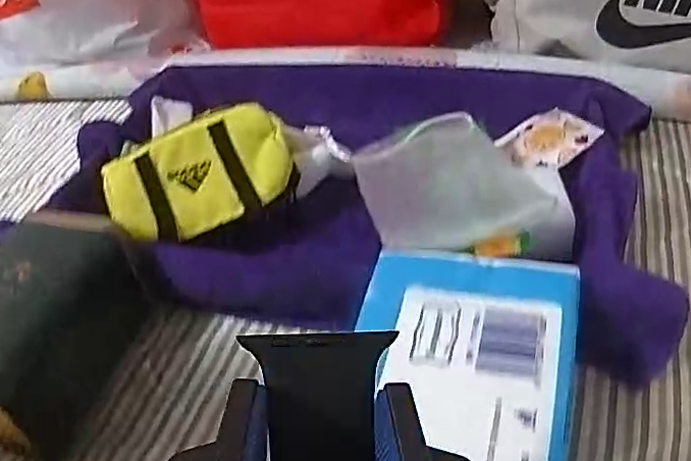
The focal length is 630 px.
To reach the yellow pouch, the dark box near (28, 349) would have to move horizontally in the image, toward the right.
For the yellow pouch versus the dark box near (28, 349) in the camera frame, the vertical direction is up.
